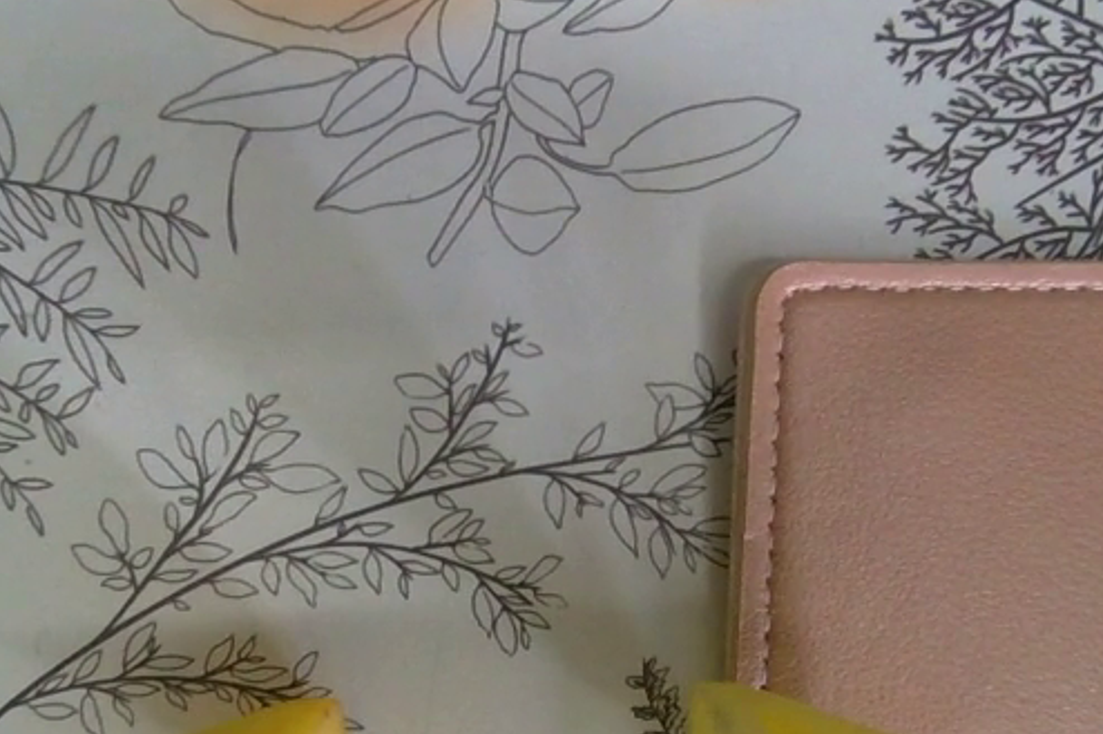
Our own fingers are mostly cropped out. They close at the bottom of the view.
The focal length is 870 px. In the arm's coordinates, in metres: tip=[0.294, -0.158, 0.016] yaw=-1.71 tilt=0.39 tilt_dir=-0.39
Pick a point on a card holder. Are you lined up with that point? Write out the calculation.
Card holder: at (970, 503)
Going straight down, the gripper lands at: (513, 724)
Error right in the image ≈ 0.049 m
Error up in the image ≈ 0.024 m
Image right, in the arm's axes = (cos(yaw), sin(yaw)) = (cos(-1.71), sin(-1.71)) = (-0.139, -0.990)
Image up, in the arm's axes = (-sin(yaw), cos(yaw)) = (0.990, -0.139)
Move = error right * image right + error up * image up = 0.049 * (-0.139, -0.990) + 0.024 * (0.990, -0.139) = (0.017, -0.052) m
Goal = tip + move = (0.294, -0.158) + (0.017, -0.052) = (0.311, -0.210) m
Length of the move = sqrt(0.017^2 + (-0.052)^2) = 0.055 m
Lined up (within 0.02 m)? 0.055 >= 0.02, so no
